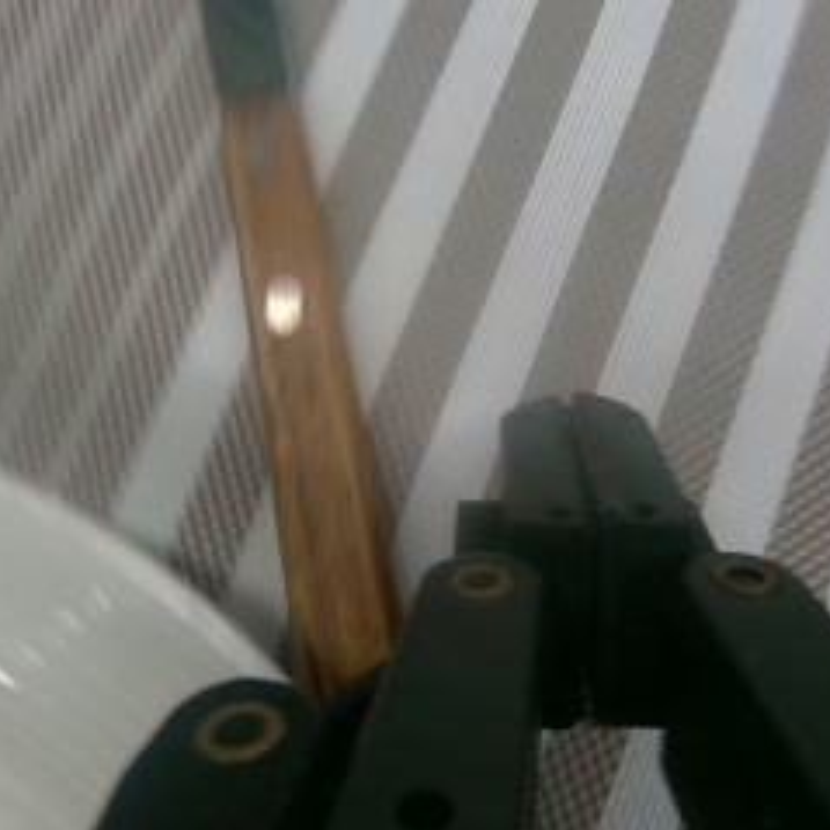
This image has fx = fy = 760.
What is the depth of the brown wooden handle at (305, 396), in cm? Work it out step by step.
True size ≈ 1.4 cm
Edge pixels: (263, 402), (352, 390)
Size in the image = √((352 - 263)² + (402 - 390)²) = 90 px
Distance = focal length · true size / size in the image = 760 · 1.4 / 90 = 11.8 cm
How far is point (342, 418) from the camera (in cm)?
11.9
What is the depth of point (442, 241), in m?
0.13
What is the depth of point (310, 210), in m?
0.13
